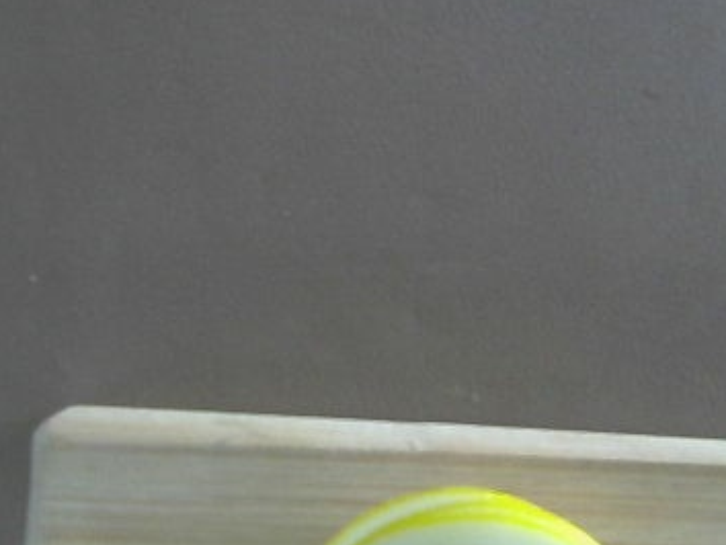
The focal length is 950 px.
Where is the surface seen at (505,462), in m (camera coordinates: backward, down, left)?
(-0.169, 0.033, -0.025)

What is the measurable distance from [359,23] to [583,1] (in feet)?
0.14

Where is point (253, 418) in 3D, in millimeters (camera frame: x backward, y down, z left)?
(-175, 26, 20)

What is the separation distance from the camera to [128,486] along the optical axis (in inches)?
6.60

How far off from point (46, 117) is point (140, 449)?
0.214 ft

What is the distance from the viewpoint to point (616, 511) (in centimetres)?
16.9

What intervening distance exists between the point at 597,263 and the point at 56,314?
0.339 feet

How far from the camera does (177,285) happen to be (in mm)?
182

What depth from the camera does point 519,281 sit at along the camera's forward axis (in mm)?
182

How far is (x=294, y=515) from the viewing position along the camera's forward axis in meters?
0.17

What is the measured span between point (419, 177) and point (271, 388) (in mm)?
49

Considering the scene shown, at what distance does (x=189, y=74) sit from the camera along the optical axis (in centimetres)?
18.0

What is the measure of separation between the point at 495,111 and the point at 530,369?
5.0cm

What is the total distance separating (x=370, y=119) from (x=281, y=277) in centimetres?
3.5

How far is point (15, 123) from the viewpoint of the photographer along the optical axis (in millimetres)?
181

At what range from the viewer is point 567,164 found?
181 millimetres

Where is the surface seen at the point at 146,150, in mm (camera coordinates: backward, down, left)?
(-181, -23, 41)

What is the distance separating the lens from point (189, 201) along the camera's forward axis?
0.595 ft
